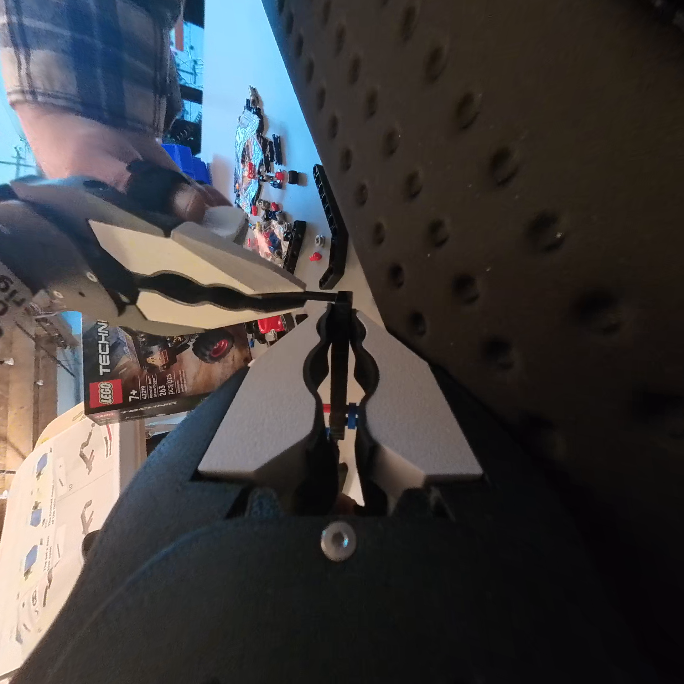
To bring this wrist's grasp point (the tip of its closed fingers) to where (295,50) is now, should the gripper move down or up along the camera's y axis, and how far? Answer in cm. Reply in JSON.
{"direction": "up", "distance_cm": 15.1}

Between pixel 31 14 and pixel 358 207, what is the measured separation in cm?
18.7

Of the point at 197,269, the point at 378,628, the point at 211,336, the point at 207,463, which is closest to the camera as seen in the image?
the point at 378,628

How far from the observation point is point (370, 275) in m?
0.130

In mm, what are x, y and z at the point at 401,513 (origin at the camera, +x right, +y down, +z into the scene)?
(12, 33, 56)

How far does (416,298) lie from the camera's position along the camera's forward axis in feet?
0.342

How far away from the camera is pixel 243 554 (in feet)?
0.156

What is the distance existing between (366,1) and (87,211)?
14.4cm

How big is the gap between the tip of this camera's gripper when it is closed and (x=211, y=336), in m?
0.317

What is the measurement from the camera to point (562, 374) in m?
0.067

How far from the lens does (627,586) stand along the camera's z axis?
0.199ft

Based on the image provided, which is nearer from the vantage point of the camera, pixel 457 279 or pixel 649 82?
pixel 649 82

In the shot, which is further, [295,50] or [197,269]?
[295,50]

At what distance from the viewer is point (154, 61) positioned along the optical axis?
17.4 cm

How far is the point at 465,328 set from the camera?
0.088 m

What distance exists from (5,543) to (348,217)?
0.729 m

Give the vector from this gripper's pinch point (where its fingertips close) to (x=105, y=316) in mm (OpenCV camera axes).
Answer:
(-149, 0, 29)

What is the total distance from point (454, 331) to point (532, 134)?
0.052m

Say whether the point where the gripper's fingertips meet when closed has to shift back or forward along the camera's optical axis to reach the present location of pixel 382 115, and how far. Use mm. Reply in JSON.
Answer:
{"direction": "back", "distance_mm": 43}

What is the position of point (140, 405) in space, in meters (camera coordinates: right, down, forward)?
(-0.242, 0.077, 0.344)

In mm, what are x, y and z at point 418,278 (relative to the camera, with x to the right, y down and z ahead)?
(27, -23, 102)

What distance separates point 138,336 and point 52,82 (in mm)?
276

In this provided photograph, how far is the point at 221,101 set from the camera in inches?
16.05

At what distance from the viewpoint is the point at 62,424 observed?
19.06 inches

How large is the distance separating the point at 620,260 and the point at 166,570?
99 mm

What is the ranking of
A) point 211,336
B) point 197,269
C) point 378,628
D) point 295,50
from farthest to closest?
point 211,336
point 295,50
point 197,269
point 378,628

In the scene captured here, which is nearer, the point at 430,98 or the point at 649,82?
the point at 649,82
